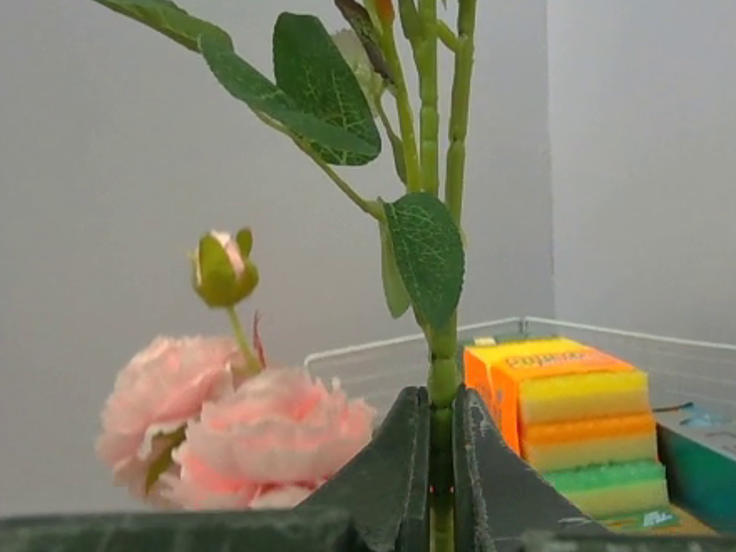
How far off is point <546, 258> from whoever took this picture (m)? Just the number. 0.57
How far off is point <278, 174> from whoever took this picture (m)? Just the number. 0.46
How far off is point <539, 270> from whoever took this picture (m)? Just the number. 0.57
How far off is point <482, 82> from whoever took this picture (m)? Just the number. 0.54
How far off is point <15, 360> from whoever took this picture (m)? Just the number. 0.40
